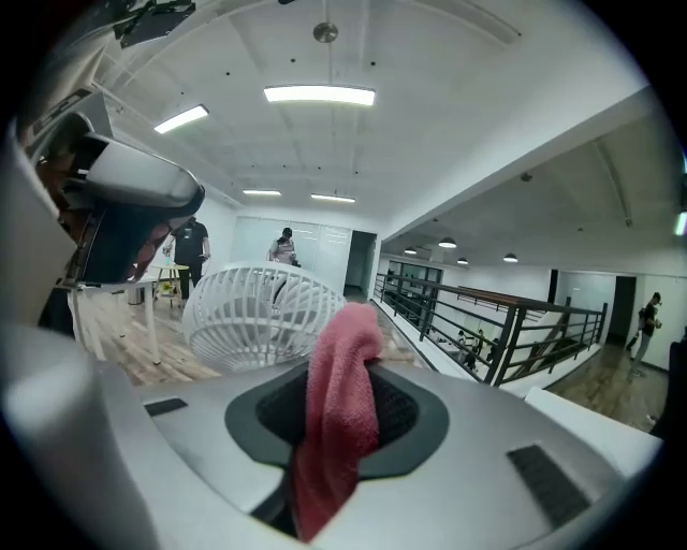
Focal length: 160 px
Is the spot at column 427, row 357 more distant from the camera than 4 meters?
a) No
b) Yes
a) No
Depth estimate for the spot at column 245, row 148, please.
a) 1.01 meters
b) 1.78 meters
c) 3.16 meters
c) 3.16 meters
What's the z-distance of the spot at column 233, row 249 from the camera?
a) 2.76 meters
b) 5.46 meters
b) 5.46 meters
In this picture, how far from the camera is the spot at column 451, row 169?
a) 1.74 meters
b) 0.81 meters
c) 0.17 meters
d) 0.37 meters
a) 1.74 meters
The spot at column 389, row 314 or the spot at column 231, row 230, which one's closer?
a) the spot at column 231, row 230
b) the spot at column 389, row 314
b) the spot at column 389, row 314
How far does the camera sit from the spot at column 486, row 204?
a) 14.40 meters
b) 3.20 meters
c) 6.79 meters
b) 3.20 meters
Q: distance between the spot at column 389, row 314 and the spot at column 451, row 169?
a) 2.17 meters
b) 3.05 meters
b) 3.05 meters
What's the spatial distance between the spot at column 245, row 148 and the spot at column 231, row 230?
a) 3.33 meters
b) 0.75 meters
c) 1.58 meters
a) 3.33 meters
